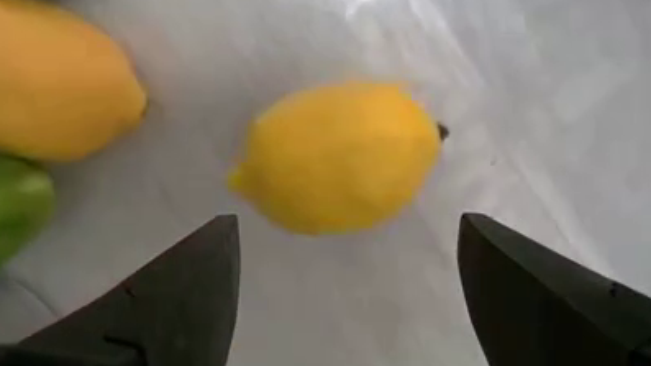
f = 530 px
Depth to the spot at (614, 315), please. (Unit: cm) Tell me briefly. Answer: It's roughly 6.8 centimeters from the lens.
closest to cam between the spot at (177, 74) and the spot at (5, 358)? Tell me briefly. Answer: Going with the spot at (5, 358).
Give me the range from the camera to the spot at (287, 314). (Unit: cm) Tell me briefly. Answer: The depth is 22.8 centimeters.
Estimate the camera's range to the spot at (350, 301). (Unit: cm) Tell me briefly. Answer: The depth is 22.7 centimeters.
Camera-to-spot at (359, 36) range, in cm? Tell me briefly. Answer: I'd estimate 20.4 centimeters.
